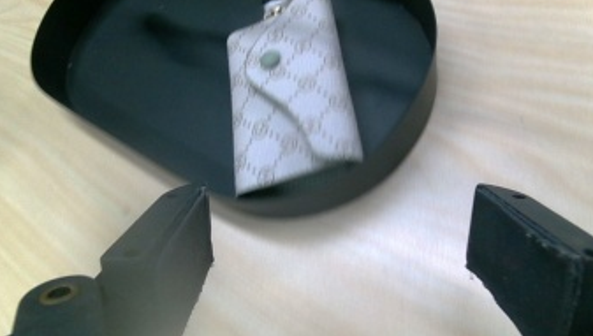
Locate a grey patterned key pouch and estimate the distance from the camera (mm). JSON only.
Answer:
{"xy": [291, 85], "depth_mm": 193}

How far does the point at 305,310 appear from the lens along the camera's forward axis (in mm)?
166

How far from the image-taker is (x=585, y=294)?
64 millimetres

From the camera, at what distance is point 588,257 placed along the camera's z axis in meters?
0.06

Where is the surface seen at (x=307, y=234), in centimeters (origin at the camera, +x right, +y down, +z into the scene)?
(0.5, 3.2, 18.0)

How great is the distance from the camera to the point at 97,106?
0.28 m

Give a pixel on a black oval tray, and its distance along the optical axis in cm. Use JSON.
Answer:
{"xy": [173, 101], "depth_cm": 24.9}

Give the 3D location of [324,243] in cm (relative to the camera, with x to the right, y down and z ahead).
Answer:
(1.3, 3.5, 17.6)

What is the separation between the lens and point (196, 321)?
0.18 m

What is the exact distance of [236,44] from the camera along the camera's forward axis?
223 mm

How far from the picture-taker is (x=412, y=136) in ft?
0.56

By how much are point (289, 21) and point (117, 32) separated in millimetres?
166

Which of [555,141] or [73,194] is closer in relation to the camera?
[555,141]

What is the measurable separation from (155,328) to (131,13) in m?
0.30

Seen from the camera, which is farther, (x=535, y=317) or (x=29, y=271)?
(x=29, y=271)

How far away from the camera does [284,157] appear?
18.0 cm

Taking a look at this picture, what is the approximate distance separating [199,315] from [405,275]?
0.10 metres

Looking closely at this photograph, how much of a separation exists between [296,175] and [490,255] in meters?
0.10

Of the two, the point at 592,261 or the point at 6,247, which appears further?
the point at 6,247
